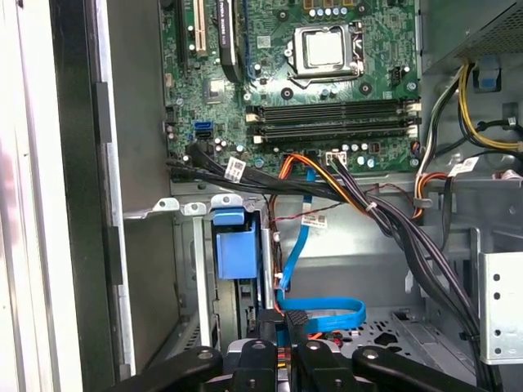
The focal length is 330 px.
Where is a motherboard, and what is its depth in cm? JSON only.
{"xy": [271, 79], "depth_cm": 31.5}
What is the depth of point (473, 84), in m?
0.315
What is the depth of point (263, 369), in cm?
9.7
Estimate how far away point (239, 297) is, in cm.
18.9
